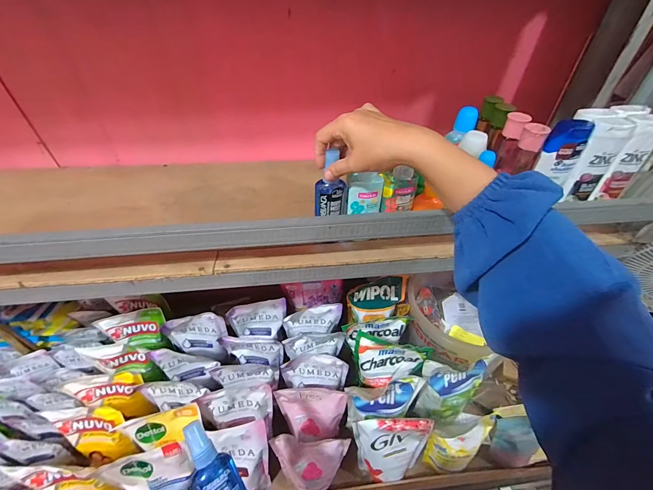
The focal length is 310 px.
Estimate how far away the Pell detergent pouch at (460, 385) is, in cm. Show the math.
Opposite edges: (412, 412), (499, 357)
True size ≈ 20.8 cm
Size in the image = √((499 − 412)² + (412 − 357)²) = 103 px
Distance from the camera = focal length × true size / size in the image = 310 × 20.8 / 103 = 62.6 cm
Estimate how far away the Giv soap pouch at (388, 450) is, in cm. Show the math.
Opposite edges: (352, 429), (432, 429)
True size ≈ 14.5 cm
Size in the image = 432 − 352 = 80 px
Distance from the camera = focal length × true size / size in the image = 310 × 14.5 / 80 = 56.2 cm
